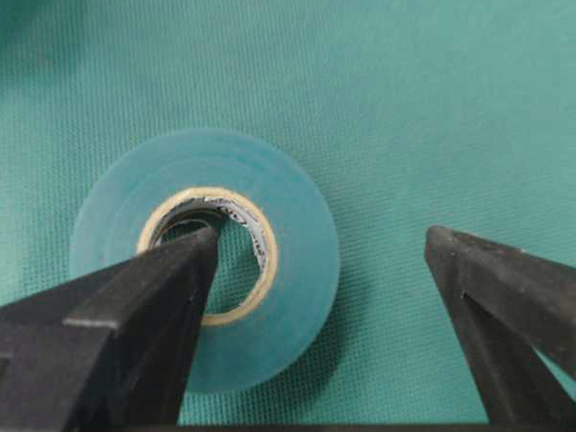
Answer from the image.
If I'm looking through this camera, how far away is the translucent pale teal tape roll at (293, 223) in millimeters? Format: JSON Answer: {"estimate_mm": 170}
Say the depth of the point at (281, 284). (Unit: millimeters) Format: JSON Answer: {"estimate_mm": 166}
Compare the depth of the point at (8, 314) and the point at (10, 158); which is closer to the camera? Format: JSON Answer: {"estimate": "point at (8, 314)"}
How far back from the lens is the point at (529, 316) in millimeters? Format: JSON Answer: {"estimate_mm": 102}
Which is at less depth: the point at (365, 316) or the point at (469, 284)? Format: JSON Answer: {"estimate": "point at (469, 284)"}
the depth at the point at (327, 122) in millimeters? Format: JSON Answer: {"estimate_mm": 198}
